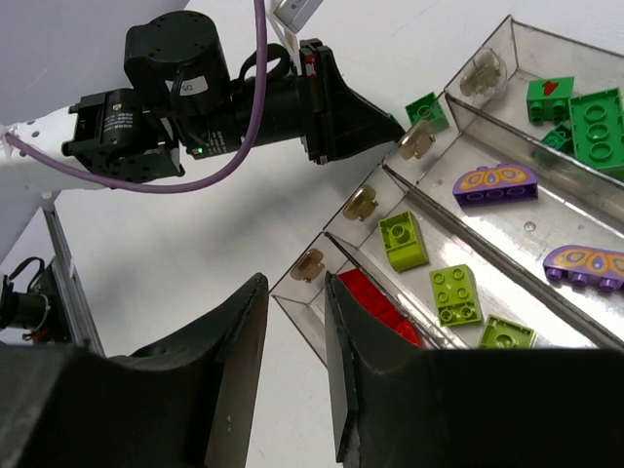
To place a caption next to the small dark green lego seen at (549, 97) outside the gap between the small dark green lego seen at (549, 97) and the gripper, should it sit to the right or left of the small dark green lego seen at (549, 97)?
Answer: right
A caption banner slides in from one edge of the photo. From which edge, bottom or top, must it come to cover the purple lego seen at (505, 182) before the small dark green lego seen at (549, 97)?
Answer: bottom
